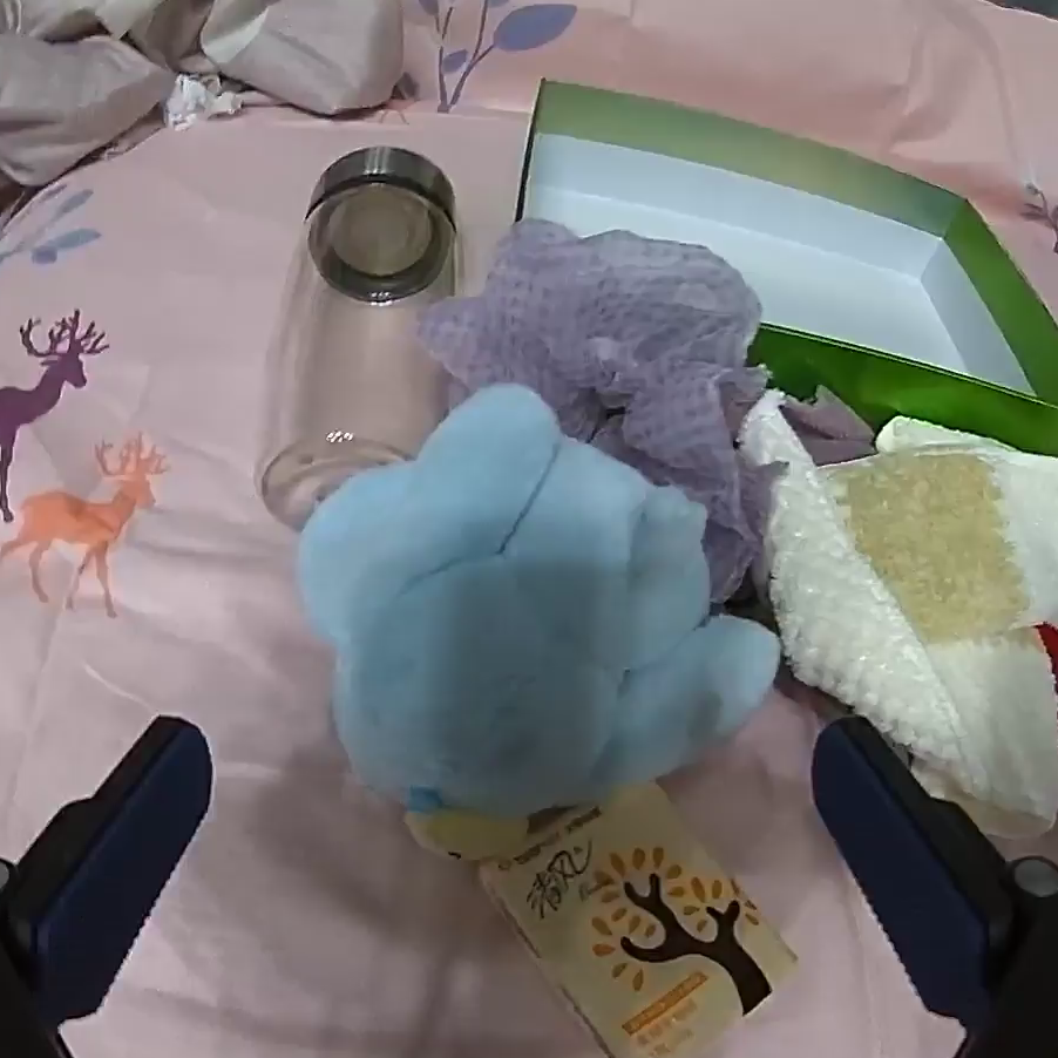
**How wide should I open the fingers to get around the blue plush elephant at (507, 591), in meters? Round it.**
0.09m.

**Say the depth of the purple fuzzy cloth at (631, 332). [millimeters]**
169mm.

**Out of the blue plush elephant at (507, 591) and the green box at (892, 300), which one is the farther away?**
The green box.

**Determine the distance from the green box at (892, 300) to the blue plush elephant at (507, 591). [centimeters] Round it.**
35cm.

